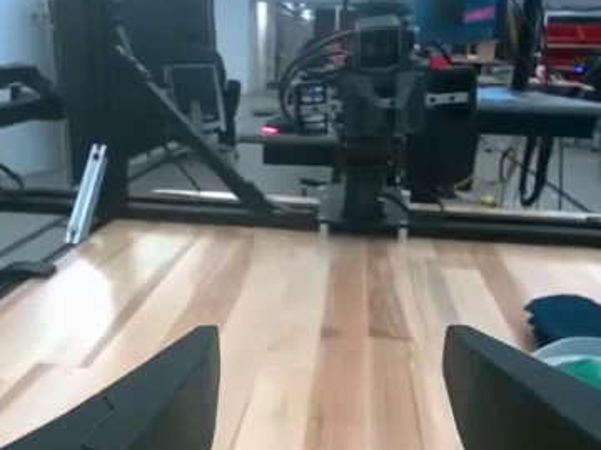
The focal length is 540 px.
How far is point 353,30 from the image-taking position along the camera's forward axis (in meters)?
0.57

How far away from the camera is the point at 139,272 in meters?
0.60

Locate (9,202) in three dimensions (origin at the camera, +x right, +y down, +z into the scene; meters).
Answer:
(-0.443, -0.034, 0.811)

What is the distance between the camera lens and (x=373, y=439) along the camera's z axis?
1.160 ft

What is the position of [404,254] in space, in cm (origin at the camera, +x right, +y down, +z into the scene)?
(13.1, 3.7, 68.8)

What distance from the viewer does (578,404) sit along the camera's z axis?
0.07 metres

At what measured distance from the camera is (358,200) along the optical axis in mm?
759

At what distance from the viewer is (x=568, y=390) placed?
0.08m

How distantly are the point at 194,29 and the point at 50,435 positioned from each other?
498.5 cm

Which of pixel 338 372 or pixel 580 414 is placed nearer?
pixel 580 414

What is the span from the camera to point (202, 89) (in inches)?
184.56

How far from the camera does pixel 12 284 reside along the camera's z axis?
22.09 inches

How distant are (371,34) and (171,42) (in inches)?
169.18

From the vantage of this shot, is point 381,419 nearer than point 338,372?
Yes

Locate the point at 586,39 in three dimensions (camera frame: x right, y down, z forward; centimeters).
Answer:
(242.1, -157.1, 474.1)

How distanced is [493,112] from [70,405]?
102.7 centimetres

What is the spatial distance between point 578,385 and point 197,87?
4828 mm

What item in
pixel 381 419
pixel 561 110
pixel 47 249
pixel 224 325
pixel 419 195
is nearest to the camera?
pixel 381 419

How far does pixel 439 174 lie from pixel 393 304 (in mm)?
678

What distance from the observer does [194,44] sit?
183.94 inches

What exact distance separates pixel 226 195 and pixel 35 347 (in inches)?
17.77

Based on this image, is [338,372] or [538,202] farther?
[538,202]

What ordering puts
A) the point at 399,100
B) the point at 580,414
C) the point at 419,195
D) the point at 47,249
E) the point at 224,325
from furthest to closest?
the point at 419,195 > the point at 47,249 > the point at 399,100 > the point at 224,325 > the point at 580,414
